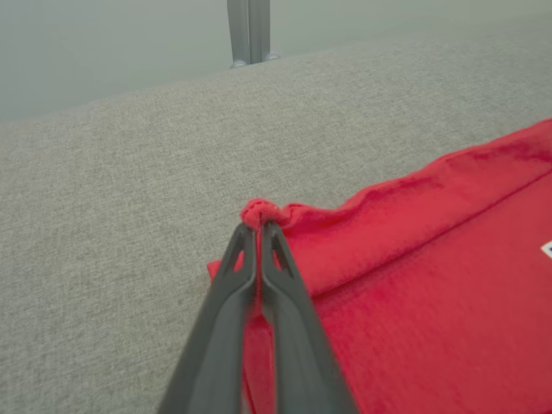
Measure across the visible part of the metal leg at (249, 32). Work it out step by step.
Real size: about 7.3 cm
Opposite edges: (229, 33), (269, 32)
Size in the image = sqrt((269 - 229)^2 + (33 - 32)^2) = 40 px
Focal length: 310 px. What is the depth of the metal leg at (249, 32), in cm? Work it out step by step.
Depth = focal length * real size / size in the image = 310 * 7.3 / 40 = 56.6 cm
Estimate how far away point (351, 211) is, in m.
0.14
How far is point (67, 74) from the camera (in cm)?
49.5
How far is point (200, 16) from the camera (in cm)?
49.4
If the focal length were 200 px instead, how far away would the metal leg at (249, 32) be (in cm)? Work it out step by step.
Depth = focal length * real size / size in the image = 200 * 7.3 / 40 = 36.5 cm
